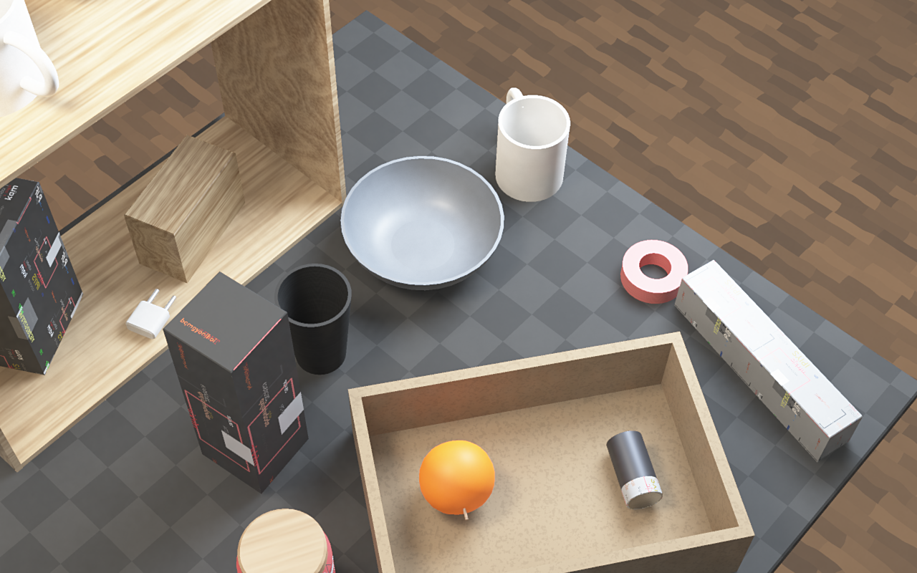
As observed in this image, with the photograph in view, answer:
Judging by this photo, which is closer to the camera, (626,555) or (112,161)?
(626,555)

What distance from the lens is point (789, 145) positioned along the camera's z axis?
2301 millimetres

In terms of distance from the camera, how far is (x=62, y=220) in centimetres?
218.0

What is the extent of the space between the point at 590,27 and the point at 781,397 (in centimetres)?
142.8

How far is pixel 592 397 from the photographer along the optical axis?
119.8 centimetres

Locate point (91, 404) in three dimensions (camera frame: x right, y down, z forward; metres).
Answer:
(-0.336, 0.108, 1.182)

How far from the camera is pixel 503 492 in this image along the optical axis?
1.141 metres

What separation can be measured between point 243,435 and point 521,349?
30.1cm

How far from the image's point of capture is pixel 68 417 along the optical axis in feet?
3.851

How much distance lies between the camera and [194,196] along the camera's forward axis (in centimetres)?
122.2

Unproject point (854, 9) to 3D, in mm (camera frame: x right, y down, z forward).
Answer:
(767, -537, 2504)

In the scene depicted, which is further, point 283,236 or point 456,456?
point 283,236

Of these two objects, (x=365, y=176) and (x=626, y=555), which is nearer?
(x=626, y=555)

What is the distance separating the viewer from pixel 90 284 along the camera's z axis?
1258 mm

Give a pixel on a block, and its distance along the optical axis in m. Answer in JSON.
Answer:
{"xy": [185, 208], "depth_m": 1.213}

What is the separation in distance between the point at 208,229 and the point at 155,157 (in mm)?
1058

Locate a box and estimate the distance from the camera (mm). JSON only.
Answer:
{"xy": [767, 361], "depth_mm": 1171}

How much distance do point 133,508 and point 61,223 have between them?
1155 millimetres

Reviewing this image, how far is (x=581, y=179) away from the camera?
1.352 m
